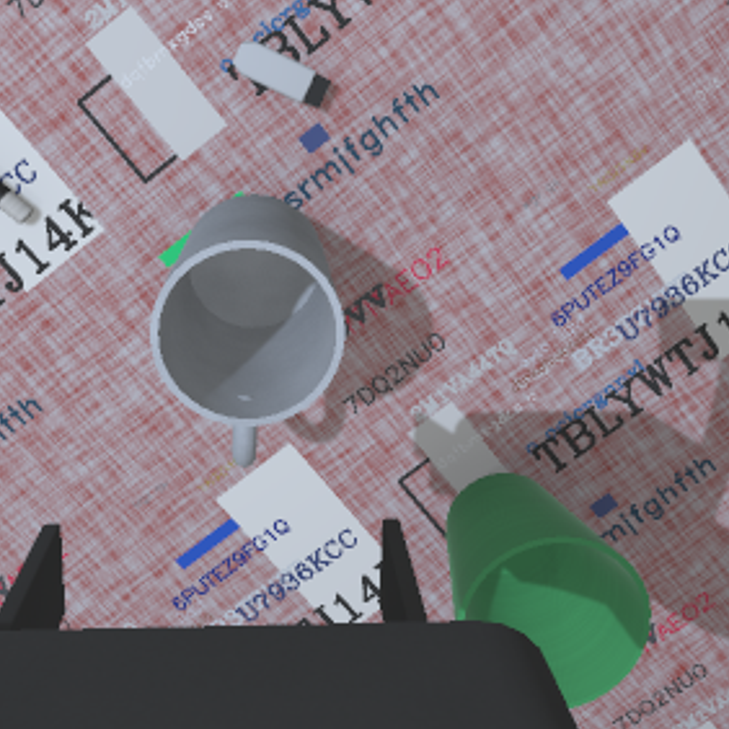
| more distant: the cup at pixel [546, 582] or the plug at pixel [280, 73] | The cup |
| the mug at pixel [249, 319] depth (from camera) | 0.40 metres |
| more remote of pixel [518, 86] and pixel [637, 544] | Pixel [637, 544] |
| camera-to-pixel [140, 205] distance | 0.38 metres |
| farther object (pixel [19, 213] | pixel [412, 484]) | Pixel [412, 484] |
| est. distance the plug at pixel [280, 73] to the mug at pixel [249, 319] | 0.12 metres |
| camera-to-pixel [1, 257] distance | 0.38 metres |
